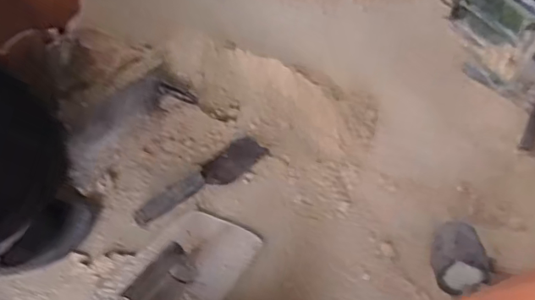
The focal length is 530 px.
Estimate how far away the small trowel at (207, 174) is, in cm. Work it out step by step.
Endpoints: (140, 226), (259, 143)
Physical span ≈ 23.4 cm
Span in pixels = √((259 - 140)² + (226 - 143)²) = 145 px
Depth = focal length · physical span / span in pixels = 530 · 23.4 / 145 = 85.5 cm
